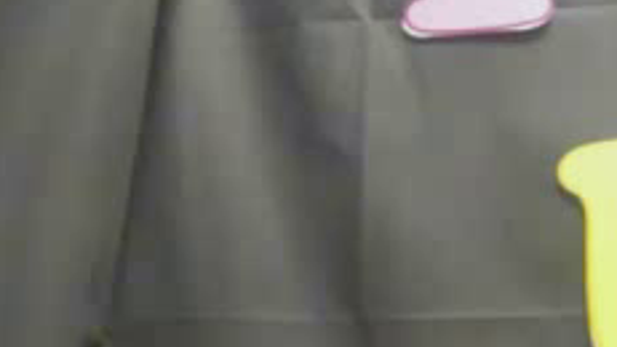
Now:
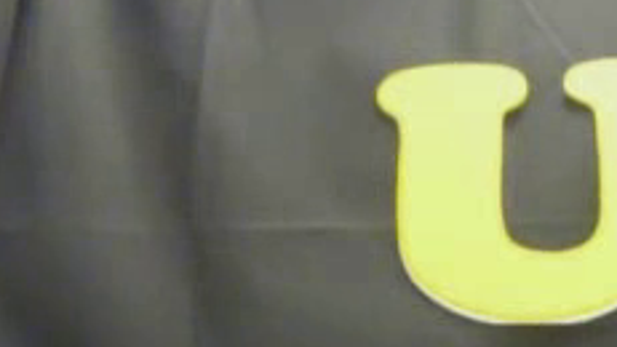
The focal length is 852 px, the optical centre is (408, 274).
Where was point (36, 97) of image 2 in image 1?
[175, 169]
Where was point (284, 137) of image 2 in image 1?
[458, 218]
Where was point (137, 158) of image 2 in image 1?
[296, 237]
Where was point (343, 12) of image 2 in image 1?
[511, 81]
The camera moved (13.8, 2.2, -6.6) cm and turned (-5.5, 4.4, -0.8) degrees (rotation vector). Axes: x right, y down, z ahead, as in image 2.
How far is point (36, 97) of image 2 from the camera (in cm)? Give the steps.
Match in image 1: (175, 169)
Lens distortion: too large to triangulate
Depth: about 107.7 cm
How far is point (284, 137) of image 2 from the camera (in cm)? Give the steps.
Match in image 1: (458, 218)
Lens distortion: too large to triangulate
Depth: about 101.5 cm
